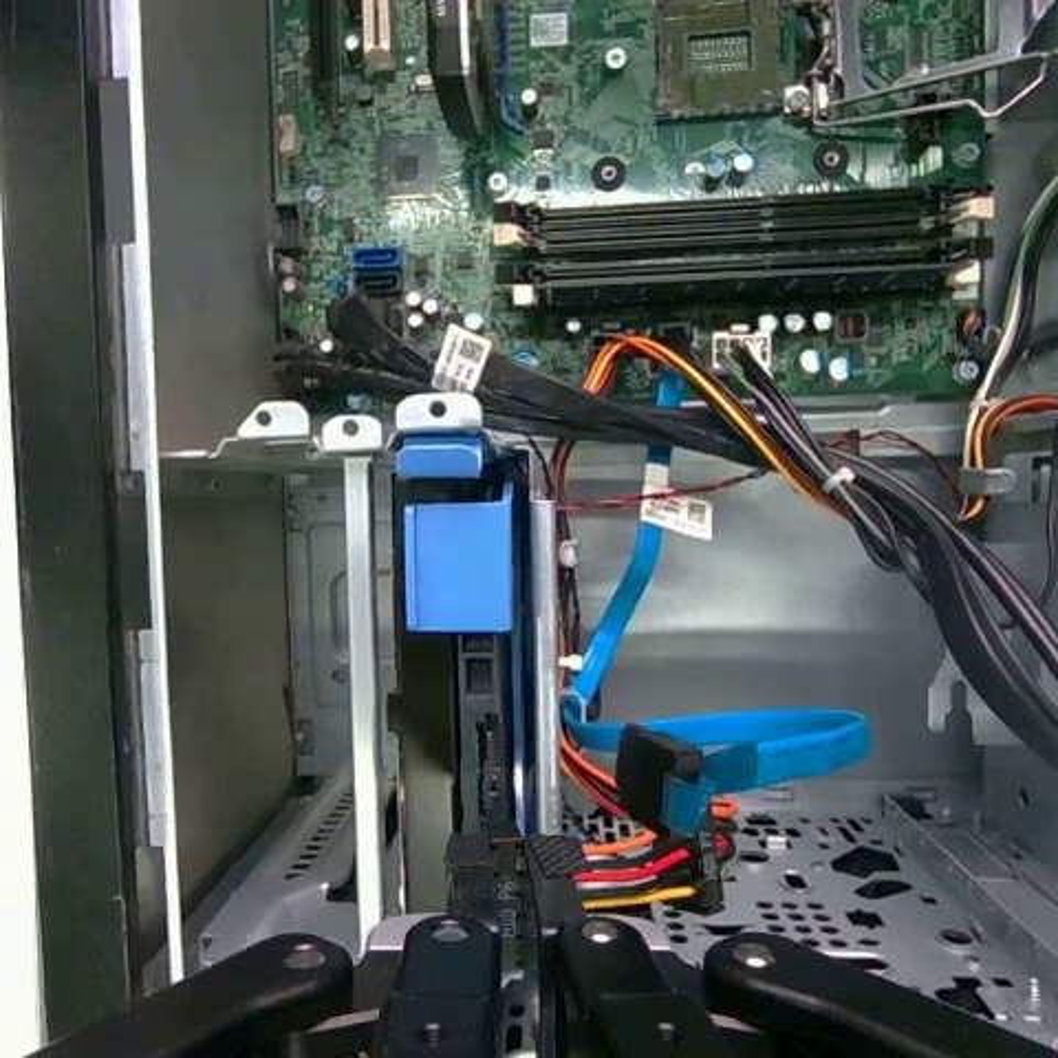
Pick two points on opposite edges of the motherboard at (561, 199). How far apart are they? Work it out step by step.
Actual size ≈ 24.2 cm
Opposite edges: (276, 199), (988, 199)
Apparent size = 988 - 276 = 712 px
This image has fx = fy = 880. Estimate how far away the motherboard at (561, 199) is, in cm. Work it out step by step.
Depth = focal length · actual size / apparent size = 880 · 24.2 / 712 = 29.9 cm
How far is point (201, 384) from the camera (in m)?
0.24
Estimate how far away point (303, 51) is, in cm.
31.8
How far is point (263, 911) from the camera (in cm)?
21.7
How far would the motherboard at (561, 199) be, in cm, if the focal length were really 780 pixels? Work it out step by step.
Depth = focal length · actual size / apparent size = 780 · 24.2 / 712 = 26.5 cm
